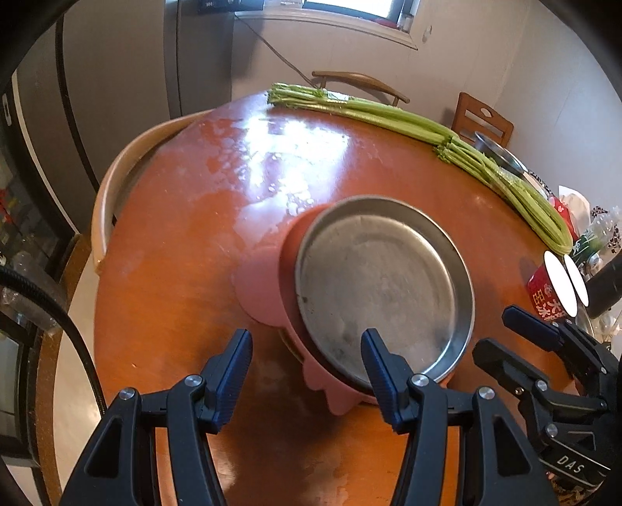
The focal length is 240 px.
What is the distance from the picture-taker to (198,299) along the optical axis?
0.548ft

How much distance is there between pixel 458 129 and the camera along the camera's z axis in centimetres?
88.0

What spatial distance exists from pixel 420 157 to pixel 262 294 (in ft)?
1.286

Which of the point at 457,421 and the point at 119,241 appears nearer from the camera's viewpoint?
the point at 457,421

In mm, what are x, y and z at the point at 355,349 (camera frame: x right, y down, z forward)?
(28, 47, 136)

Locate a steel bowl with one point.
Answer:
(500, 154)

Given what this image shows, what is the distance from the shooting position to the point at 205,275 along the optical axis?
178 millimetres

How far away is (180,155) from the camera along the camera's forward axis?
258mm

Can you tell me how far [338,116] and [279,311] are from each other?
1.402 ft

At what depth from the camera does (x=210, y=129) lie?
307 mm

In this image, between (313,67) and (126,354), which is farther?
(313,67)

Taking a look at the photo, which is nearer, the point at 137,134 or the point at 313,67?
the point at 137,134

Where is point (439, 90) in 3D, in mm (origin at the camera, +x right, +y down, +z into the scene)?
(726, -1009, 889)

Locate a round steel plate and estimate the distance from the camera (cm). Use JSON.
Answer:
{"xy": [381, 288], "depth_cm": 15.8}

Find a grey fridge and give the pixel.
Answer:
[117,78]

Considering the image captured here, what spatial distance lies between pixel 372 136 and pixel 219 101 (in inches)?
36.02

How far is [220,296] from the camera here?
17.2 cm

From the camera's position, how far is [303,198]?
0.243 m

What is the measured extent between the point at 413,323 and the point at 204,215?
0.670ft

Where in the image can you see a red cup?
[544,296]

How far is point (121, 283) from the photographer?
0.159 m

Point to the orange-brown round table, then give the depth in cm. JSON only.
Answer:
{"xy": [175, 273], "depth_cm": 17.4}
